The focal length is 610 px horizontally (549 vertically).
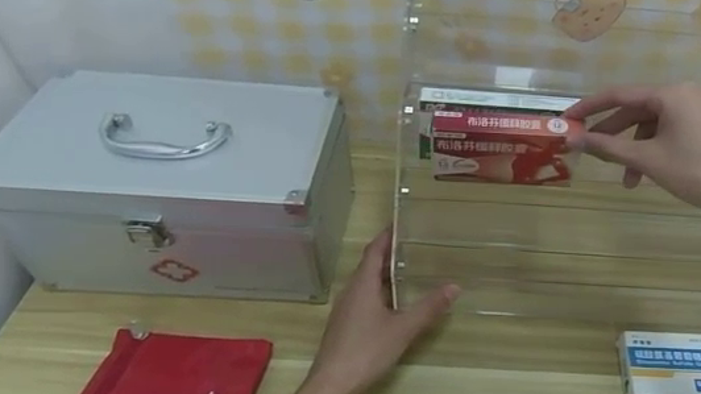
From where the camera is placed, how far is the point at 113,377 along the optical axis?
0.56 metres

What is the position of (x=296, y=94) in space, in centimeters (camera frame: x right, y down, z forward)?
(-4.6, -10.3, 57.5)

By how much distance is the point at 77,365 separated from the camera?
1.877 ft

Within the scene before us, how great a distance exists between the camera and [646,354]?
506mm

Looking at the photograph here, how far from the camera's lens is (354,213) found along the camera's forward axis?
2.243 feet

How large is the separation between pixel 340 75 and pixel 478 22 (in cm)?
17.6

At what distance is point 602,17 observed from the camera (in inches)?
20.43

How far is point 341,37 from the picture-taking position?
2.083ft

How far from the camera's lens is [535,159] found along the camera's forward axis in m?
0.44

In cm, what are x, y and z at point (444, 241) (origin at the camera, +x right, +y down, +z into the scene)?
(9.9, 5.2, 64.8)

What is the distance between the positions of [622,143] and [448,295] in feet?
0.74

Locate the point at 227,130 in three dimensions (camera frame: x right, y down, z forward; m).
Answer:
(-0.097, -0.061, 0.541)

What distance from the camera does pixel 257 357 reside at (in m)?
0.56

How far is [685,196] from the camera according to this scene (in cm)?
33.2
